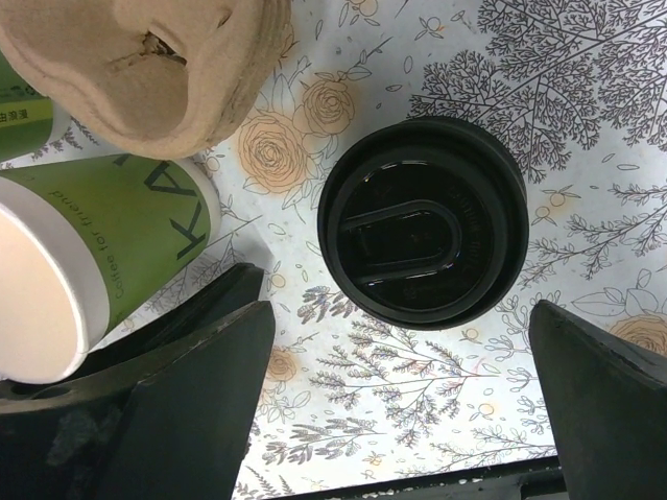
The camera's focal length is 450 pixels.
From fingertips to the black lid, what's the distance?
0.042 m
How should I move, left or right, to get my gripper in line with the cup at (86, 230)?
Left
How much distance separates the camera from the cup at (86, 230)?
0.175 m
